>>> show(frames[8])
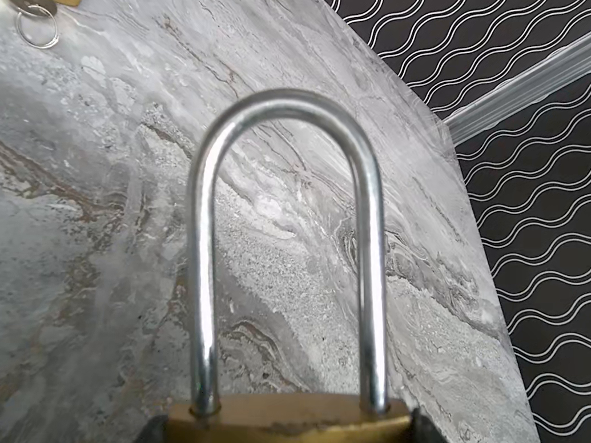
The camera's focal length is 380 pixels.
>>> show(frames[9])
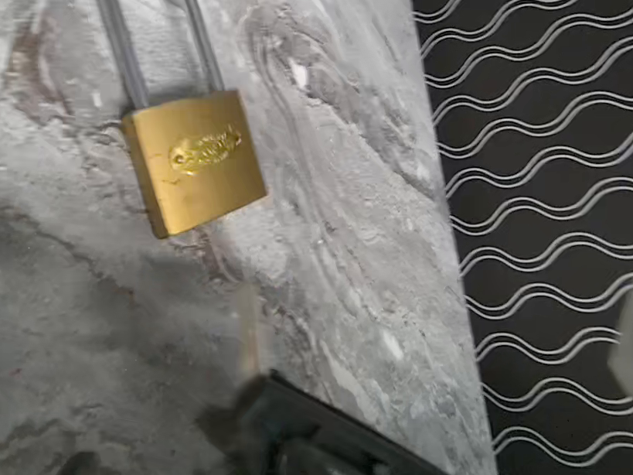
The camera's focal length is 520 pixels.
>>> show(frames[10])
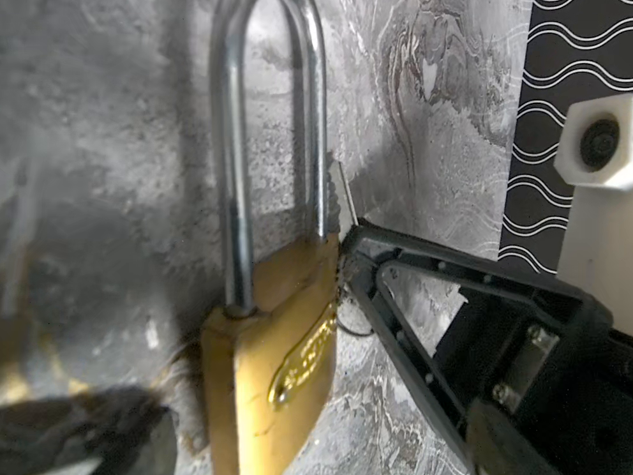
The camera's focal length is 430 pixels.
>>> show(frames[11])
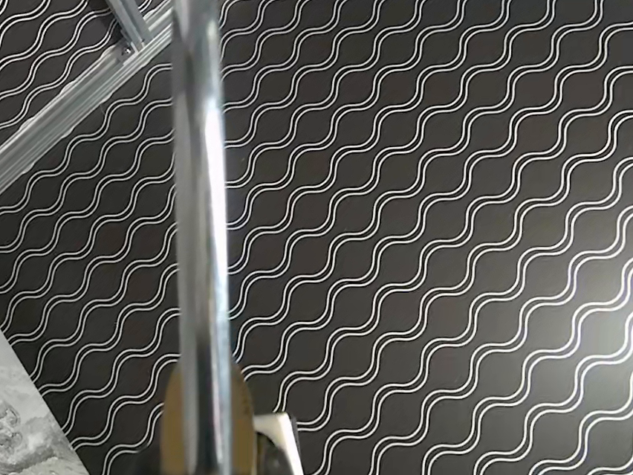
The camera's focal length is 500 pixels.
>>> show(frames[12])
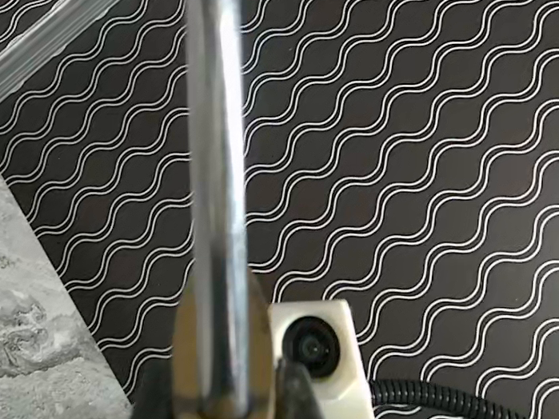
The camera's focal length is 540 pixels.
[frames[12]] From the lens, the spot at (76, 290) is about seven hundred twenty-five millimetres away.
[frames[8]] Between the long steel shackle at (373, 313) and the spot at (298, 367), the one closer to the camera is the long steel shackle at (373, 313).
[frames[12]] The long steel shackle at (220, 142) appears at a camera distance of sixty-two millimetres.
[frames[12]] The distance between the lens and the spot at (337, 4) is six hundred eighty-nine millimetres.
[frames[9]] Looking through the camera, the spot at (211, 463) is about one hundred ninety-seven millimetres away.
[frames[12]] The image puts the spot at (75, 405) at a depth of five hundred fifty-five millimetres.
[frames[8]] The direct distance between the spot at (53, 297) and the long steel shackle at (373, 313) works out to one hundred twenty-eight millimetres.
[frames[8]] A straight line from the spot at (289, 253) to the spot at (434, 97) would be five hundred twenty-one millimetres long.
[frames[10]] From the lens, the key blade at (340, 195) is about one hundred fifty-three millimetres away.
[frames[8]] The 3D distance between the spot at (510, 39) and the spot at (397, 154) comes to three hundred two millimetres.
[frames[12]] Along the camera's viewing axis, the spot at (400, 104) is six hundred seventy-three millimetres out.
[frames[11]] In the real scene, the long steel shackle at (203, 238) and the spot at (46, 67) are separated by seven hundred eight millimetres, point to point.
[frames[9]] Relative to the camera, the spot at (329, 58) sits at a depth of three hundred sixty-nine millimetres.
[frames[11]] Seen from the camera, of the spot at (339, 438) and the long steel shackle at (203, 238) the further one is the spot at (339, 438).
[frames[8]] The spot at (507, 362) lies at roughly four hundred seventy-three millimetres from the camera.
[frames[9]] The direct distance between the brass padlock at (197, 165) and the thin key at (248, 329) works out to seventy-five millimetres.
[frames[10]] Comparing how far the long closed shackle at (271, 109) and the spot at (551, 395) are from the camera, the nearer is the long closed shackle at (271, 109).
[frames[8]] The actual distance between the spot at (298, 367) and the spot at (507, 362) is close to three hundred sixty-eight millimetres.
